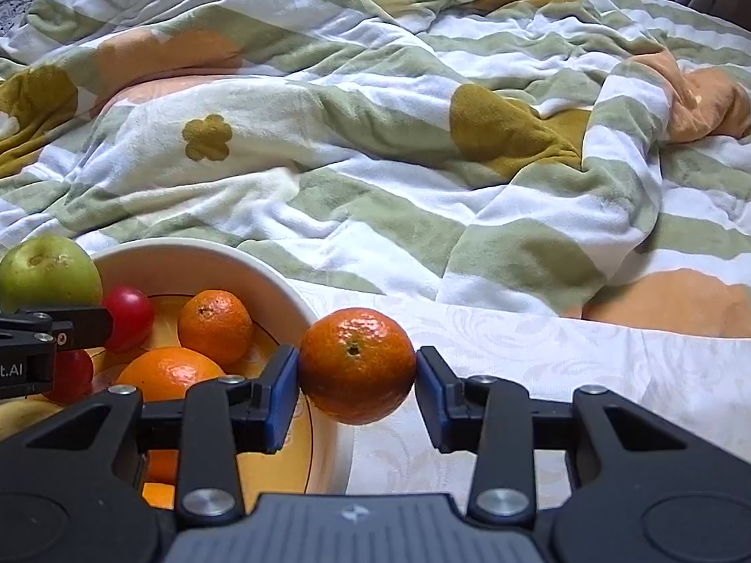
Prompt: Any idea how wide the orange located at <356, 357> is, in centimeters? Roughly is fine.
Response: 3 cm

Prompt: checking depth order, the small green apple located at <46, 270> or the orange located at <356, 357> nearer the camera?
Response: The orange

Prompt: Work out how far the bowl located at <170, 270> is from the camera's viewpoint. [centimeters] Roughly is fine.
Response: 24 cm

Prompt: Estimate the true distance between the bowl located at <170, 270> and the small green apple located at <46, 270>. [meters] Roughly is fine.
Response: 0.07 m

